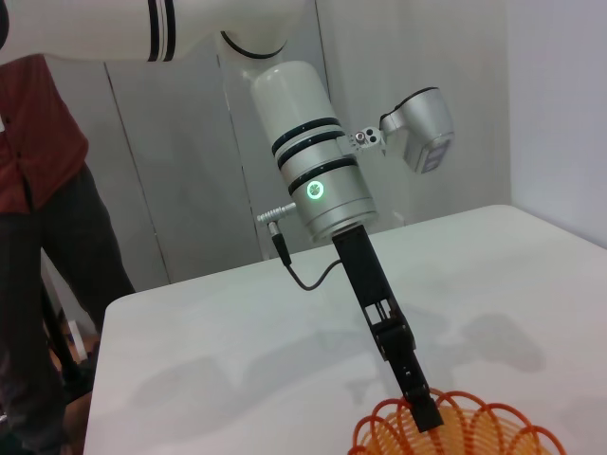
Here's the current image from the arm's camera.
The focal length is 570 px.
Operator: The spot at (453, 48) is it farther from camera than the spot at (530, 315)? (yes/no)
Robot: yes
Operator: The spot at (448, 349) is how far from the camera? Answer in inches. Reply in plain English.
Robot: The depth is 21.7 inches.
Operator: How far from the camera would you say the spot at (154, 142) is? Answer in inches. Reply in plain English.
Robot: 72.8 inches or so.
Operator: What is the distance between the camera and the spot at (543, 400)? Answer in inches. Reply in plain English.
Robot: The spot at (543, 400) sits about 18.5 inches away.
